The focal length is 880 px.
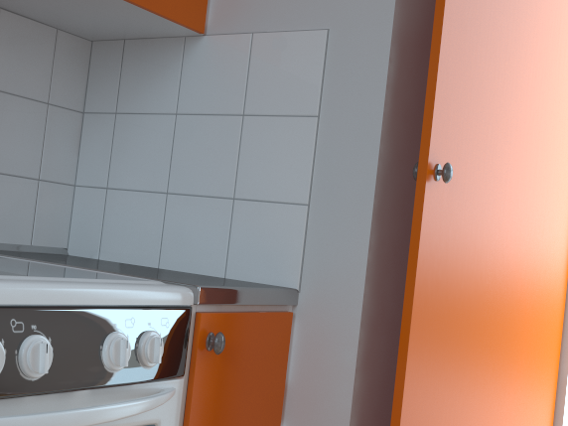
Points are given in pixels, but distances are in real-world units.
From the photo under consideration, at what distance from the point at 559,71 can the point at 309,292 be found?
922mm

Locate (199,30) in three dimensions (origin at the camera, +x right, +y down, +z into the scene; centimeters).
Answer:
(-19, -42, 199)

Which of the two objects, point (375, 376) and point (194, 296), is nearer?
point (194, 296)

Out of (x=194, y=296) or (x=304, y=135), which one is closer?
(x=194, y=296)

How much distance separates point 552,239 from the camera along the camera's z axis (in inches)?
91.2

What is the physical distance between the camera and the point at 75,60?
2.16 metres

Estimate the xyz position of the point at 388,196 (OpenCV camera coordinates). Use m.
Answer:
(0.21, -0.03, 1.85)

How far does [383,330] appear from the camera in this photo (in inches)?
73.9

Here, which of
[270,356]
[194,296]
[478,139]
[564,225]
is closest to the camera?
[194,296]

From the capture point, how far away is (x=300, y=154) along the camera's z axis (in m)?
1.87

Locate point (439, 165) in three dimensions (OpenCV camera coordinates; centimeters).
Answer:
(30, -9, 175)

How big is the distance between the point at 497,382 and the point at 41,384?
1.22 meters

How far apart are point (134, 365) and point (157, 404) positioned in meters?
0.08

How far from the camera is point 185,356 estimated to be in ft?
4.96

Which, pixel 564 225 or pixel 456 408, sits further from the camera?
pixel 564 225

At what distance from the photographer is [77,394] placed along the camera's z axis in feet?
4.22

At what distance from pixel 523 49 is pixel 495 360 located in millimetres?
713

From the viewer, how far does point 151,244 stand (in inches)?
80.6

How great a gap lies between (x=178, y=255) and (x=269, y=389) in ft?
1.33

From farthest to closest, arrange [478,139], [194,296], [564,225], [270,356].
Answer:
[564,225] → [478,139] → [270,356] → [194,296]

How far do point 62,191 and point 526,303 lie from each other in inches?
46.0

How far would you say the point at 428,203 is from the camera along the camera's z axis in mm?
1734

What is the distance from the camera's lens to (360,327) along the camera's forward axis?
5.84 ft
